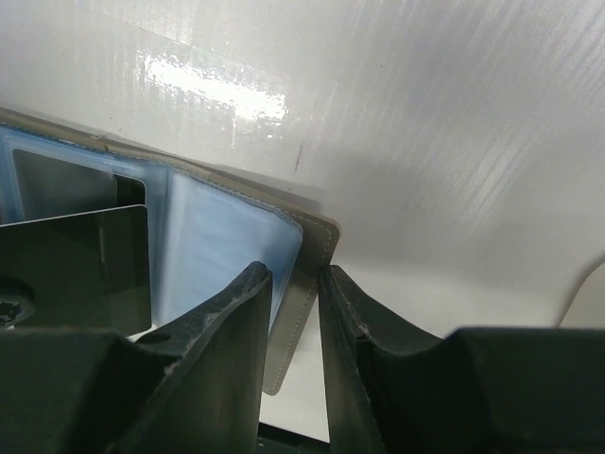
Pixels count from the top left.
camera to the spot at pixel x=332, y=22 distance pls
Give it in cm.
12.0 centimetres.
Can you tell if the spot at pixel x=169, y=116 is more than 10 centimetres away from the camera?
Yes.
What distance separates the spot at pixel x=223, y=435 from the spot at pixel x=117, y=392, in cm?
4.7 centimetres.
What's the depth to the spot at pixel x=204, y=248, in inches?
6.3 inches.
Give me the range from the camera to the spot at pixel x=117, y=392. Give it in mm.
33 millimetres.
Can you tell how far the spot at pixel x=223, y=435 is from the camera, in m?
0.072 metres.
